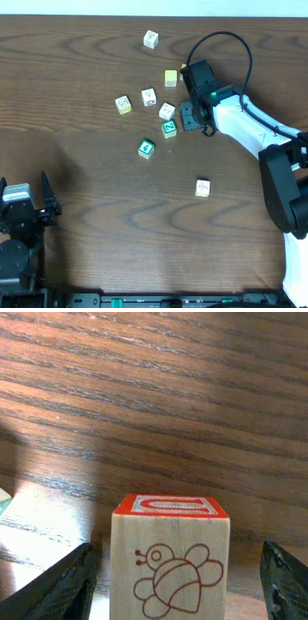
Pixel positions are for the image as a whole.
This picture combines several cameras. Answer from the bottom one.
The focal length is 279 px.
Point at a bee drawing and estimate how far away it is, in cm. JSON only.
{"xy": [169, 564], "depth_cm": 6.9}
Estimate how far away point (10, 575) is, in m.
0.10
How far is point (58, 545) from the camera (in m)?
0.10
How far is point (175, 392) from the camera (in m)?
0.10
